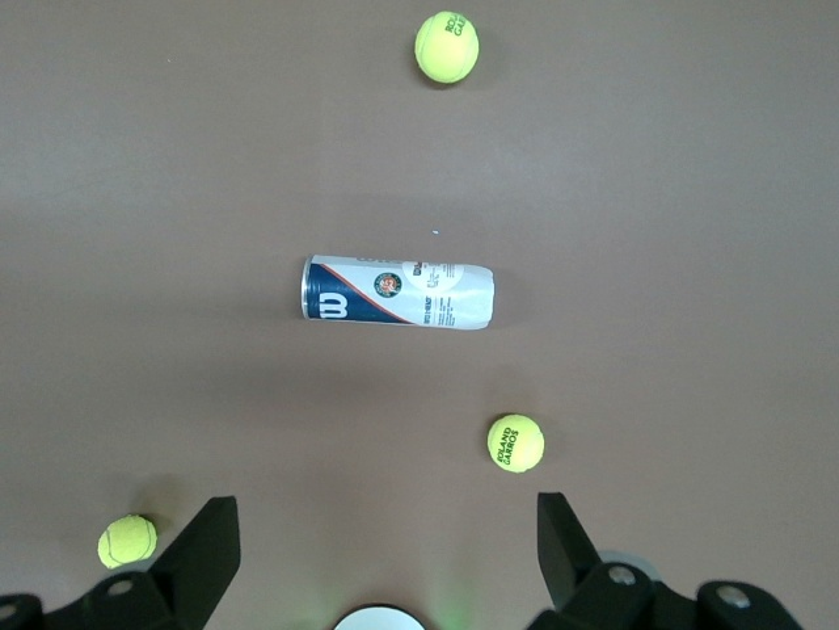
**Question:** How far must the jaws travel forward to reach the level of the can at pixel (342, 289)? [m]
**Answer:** 0.399 m

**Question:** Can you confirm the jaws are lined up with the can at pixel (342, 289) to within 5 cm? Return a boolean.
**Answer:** false

